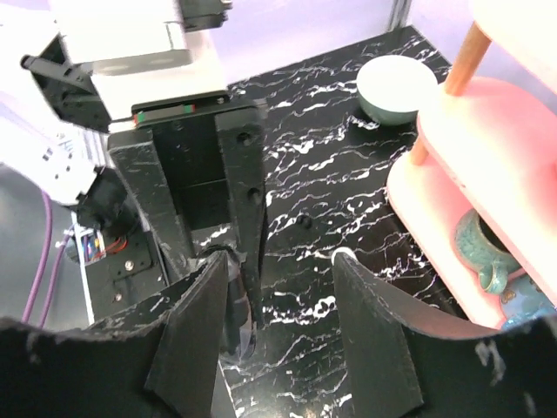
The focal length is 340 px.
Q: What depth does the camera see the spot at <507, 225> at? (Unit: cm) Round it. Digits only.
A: 39
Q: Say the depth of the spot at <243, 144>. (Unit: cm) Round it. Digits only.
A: 17
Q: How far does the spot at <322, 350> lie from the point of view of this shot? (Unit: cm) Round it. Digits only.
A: 51
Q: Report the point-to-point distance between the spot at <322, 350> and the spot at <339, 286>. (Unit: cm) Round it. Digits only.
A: 42
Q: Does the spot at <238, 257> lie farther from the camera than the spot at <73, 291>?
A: no
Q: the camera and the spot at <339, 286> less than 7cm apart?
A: no
